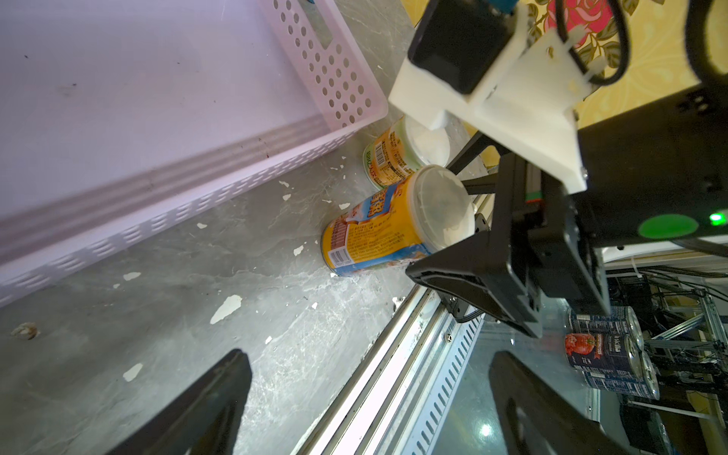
finger-to-basket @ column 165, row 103 gap ... 26 centimeters.
